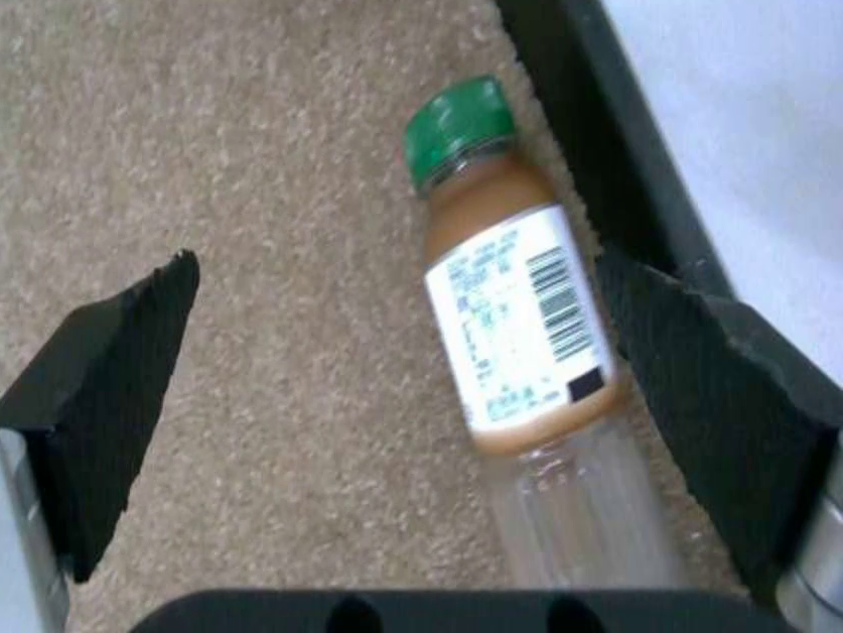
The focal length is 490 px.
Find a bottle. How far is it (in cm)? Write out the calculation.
Location: (509, 288)
Endpoints: (453, 371), (601, 323)
Span in pixels = sqrt((601 - 453)**2 + (371 - 323)**2) = 156 px
True span ~ 5.0 cm
Depth = focal length * true span / span in pixels = 490 * 5.0 / 156 = 15.7 cm
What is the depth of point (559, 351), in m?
0.154
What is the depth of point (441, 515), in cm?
20.6
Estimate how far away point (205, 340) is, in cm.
22.2
